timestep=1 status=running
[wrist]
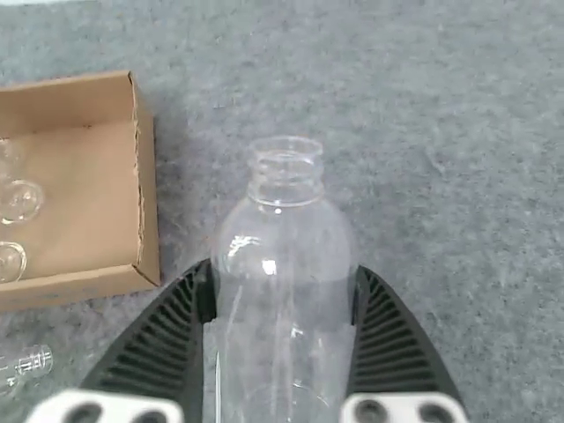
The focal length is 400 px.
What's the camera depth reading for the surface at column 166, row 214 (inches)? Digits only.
12.0
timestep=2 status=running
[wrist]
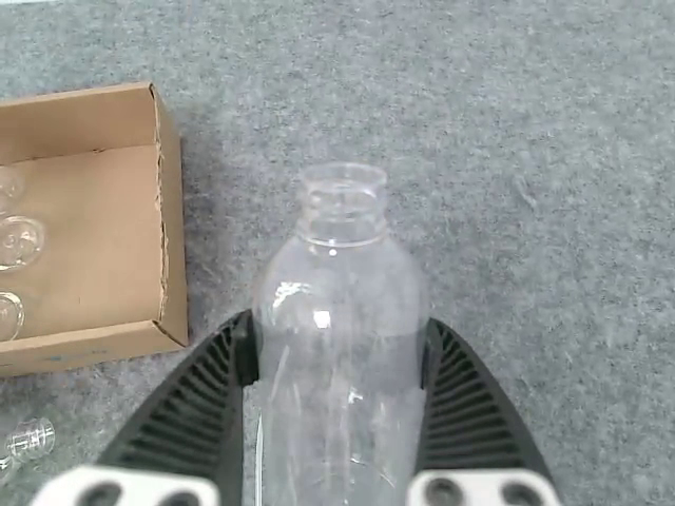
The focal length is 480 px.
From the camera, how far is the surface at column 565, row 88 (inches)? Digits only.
13.2
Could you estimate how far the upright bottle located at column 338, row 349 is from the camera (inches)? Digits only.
4.9
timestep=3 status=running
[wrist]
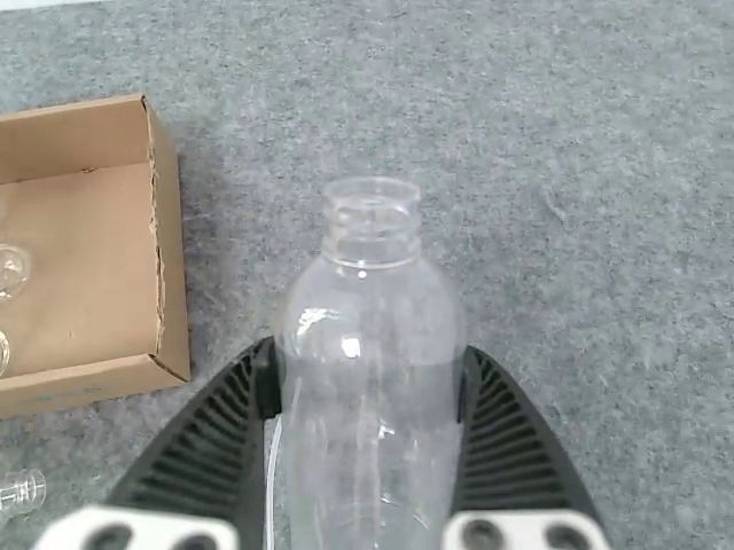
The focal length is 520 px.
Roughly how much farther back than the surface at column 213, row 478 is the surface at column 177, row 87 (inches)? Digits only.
10.5
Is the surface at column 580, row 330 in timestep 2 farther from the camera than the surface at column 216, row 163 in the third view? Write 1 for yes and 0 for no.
0
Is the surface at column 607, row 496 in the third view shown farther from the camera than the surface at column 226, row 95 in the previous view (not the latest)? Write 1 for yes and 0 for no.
0
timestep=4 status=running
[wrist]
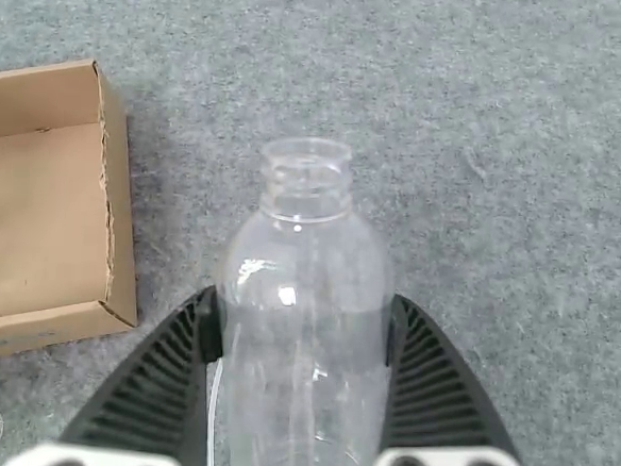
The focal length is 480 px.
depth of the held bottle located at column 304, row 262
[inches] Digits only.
5.1
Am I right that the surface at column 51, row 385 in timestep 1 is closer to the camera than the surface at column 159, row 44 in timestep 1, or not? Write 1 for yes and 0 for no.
1
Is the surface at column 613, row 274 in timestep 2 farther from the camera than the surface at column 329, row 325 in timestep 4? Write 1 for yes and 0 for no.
1
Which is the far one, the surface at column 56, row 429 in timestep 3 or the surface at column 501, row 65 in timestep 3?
surface at column 501, row 65 in timestep 3
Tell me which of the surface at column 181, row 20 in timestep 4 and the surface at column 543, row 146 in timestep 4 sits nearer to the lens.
surface at column 543, row 146 in timestep 4
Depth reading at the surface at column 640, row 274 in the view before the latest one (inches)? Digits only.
11.2
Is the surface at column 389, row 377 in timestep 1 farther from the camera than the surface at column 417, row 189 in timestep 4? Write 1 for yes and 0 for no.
0
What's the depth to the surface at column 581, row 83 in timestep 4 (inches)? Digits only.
13.1
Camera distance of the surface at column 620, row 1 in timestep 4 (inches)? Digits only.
14.3
